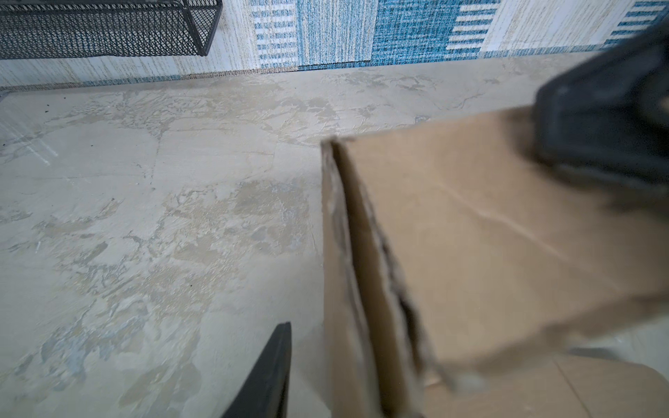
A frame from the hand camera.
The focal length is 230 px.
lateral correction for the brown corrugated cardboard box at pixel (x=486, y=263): right
